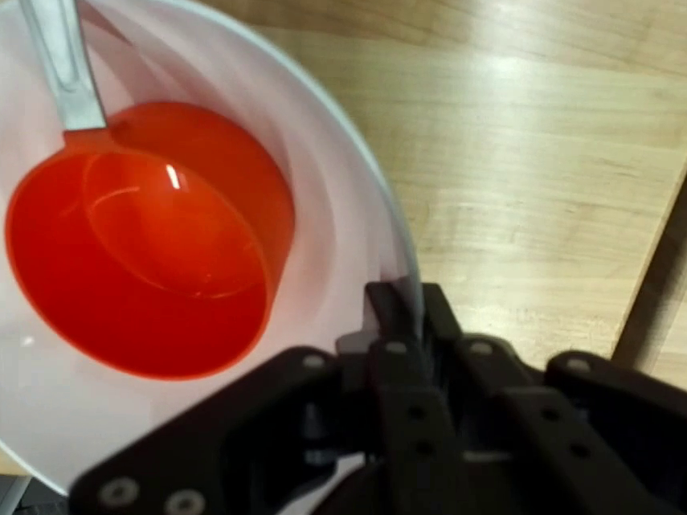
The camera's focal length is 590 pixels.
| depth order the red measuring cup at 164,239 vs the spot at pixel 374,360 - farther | The red measuring cup at 164,239. |
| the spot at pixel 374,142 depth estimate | 24.5 cm. |
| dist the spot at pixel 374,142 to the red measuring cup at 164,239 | 9.4 cm. |
